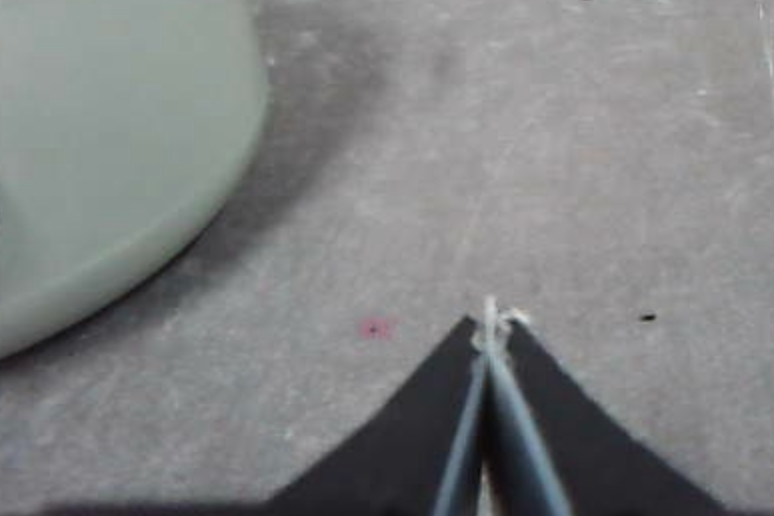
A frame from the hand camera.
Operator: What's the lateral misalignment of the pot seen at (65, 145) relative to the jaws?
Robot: 12.0 centimeters to the left
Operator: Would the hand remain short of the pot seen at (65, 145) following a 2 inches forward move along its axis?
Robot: yes
